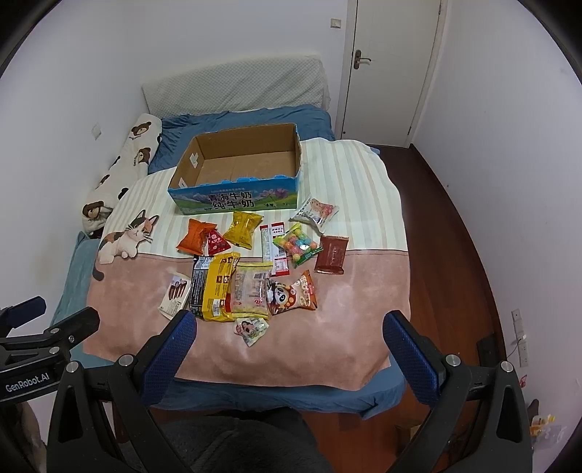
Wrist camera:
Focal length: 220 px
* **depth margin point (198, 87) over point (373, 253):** 82.2 cm
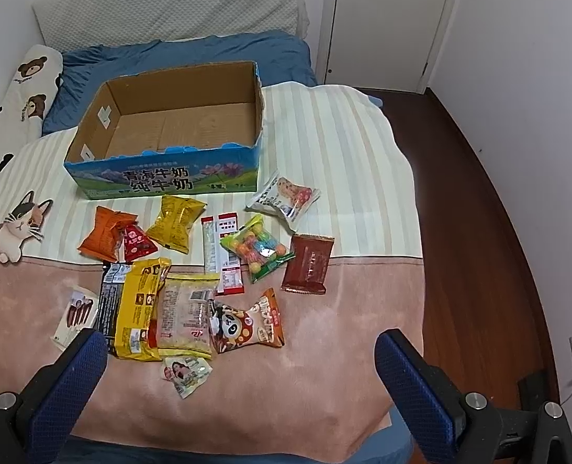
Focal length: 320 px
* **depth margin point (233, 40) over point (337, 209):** 83.5 cm
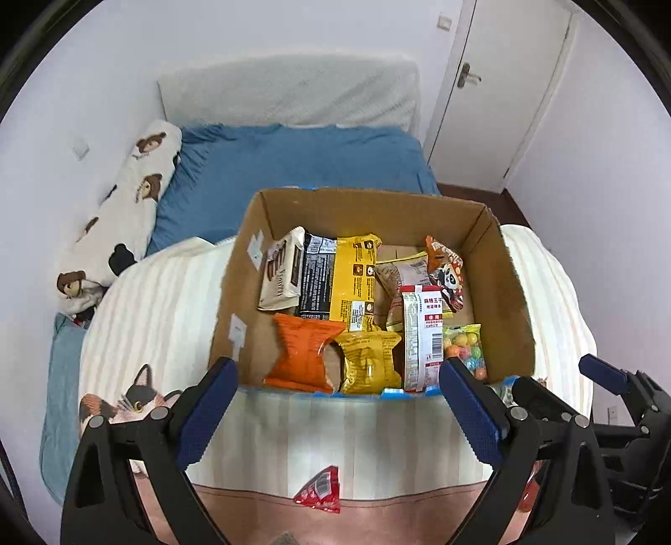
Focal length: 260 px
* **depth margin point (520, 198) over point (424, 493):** 125.3 cm
